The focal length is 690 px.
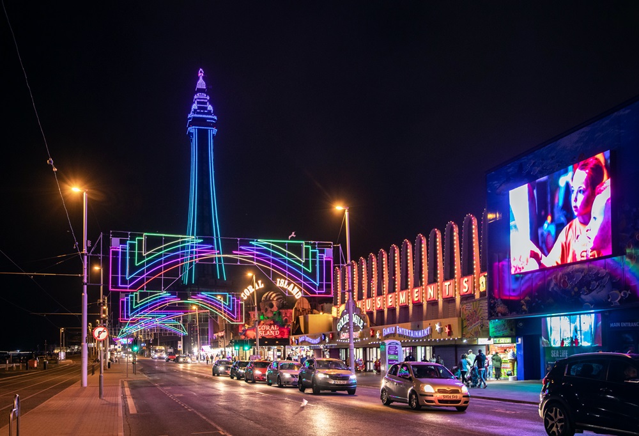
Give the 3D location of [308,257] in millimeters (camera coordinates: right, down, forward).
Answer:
(-787, 2765, 48625)

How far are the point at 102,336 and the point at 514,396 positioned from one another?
15734 mm

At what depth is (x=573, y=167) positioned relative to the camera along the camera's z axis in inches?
1185

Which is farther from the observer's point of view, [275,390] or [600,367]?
[275,390]

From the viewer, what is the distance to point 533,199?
107 ft

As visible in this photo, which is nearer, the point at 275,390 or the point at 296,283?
the point at 275,390

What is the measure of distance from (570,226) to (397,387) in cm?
1276

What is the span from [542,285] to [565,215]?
3651 mm

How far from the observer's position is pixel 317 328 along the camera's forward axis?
6612 cm

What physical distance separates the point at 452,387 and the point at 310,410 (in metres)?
4.33

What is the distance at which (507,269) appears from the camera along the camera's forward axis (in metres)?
35.1

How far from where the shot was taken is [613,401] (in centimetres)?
1281

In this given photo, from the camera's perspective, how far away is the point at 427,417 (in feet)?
61.5

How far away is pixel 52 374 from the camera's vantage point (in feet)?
213

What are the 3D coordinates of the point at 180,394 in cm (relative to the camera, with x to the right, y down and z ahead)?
(-614, 781, 3053)

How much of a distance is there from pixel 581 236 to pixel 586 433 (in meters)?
16.1

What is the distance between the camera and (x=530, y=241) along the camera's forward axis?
3288 cm

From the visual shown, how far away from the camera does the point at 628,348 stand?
27.2 metres

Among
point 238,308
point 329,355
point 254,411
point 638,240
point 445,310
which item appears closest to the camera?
point 254,411

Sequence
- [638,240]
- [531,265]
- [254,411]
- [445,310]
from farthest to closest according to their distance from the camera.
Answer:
[445,310]
[531,265]
[638,240]
[254,411]

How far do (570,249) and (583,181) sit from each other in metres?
3.01

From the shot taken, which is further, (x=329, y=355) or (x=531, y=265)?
(x=329, y=355)

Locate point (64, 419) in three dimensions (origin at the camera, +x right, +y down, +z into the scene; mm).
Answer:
(-6944, 5480, 18844)
